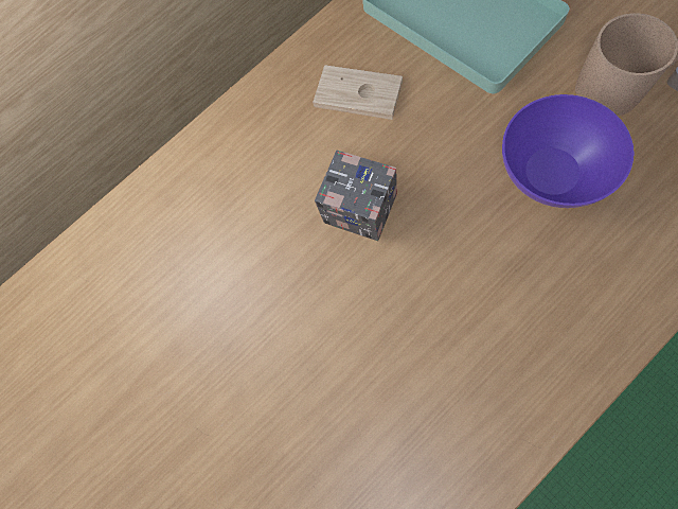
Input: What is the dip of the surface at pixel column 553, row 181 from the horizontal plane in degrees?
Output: 0 degrees
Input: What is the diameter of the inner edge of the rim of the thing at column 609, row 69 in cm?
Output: 9.1 cm
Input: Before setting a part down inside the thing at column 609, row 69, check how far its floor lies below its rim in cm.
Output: 9.5 cm
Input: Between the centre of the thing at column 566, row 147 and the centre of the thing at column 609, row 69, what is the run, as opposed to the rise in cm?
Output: 16.4 cm
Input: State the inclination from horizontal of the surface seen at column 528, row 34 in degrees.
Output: 0 degrees
